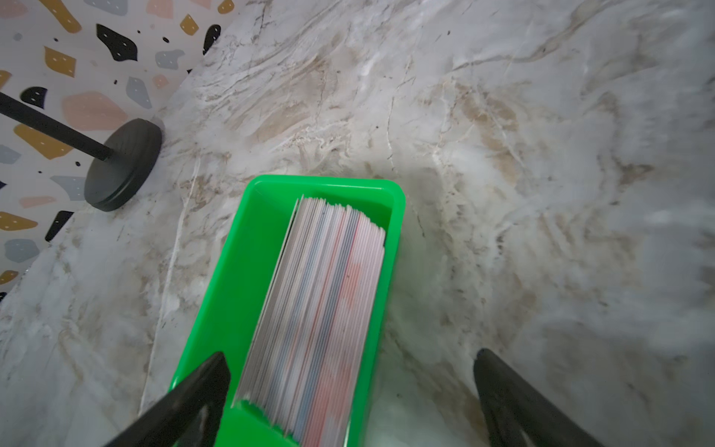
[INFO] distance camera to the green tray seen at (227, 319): 13.5 cm
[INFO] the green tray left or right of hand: left
